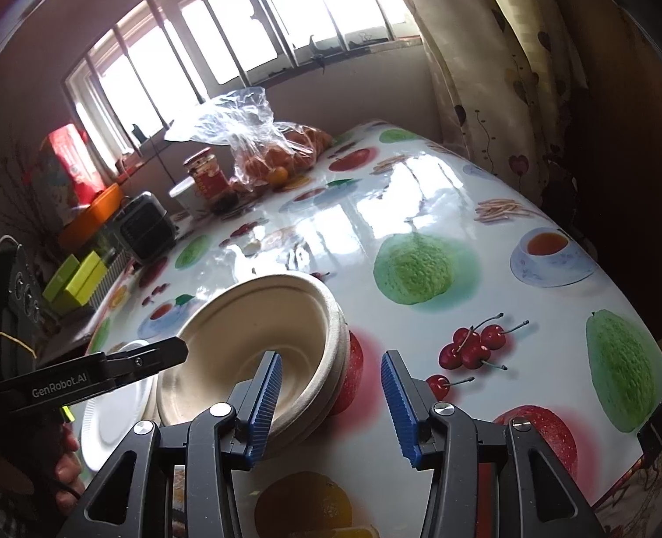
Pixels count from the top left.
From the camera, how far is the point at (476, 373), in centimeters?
14.0 cm or so.

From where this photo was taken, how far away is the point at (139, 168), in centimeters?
Roughly 67.9 cm.

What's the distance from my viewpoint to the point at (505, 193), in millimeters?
About 244 mm.

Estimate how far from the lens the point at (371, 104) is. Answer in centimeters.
Maybe 63.1 cm.

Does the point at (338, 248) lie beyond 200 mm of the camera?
Yep.

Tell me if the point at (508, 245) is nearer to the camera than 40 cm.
Yep.

